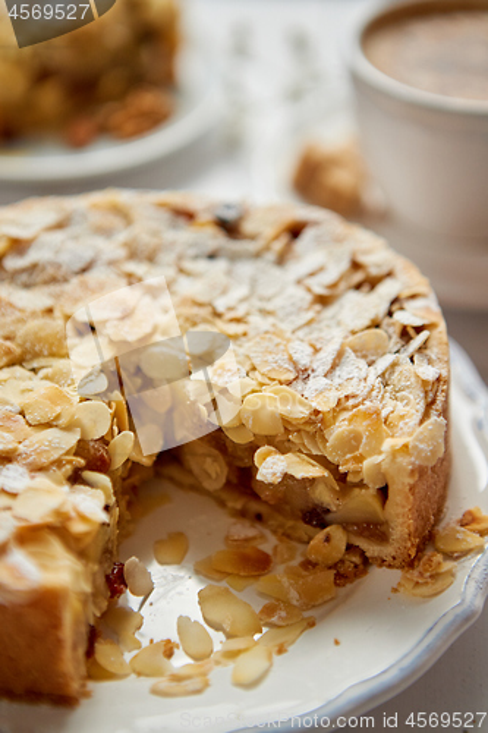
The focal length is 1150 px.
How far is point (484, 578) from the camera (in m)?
0.297
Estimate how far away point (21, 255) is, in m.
0.360
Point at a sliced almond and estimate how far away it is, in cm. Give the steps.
Location: (299, 587)
Edge pixels: (257, 585), (334, 588)
Size in the image = √((334 − 257)² + (588 − 585)²) = 77 px
Actual size ≈ 2.1 cm
Distance = focal length × actual size / size in the image = 1150 × 2.1 / 77 = 31.4 cm
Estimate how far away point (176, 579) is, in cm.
31.8
